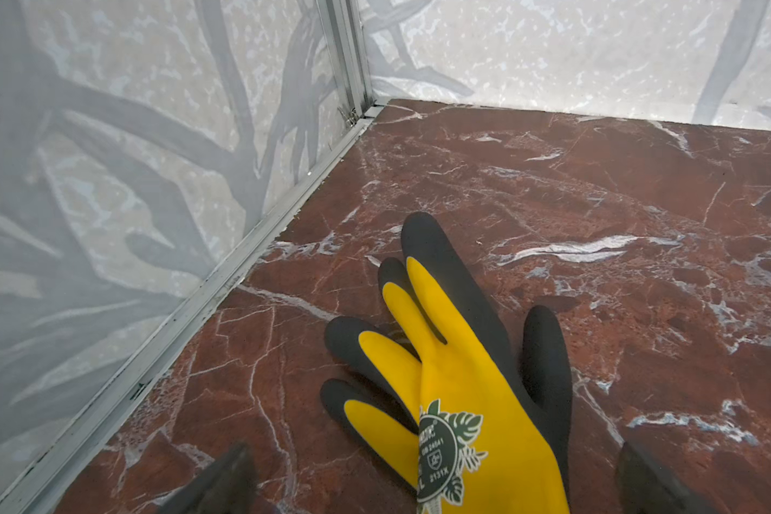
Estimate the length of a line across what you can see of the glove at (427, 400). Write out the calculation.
Actual size ≈ 11.4 cm
Opposite edges: (324, 406), (572, 392)
Apparent size = √((572 - 324)² + (406 - 392)²) = 248 px
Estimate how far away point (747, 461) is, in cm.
16.1
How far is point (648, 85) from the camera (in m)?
0.37
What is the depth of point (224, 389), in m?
0.20
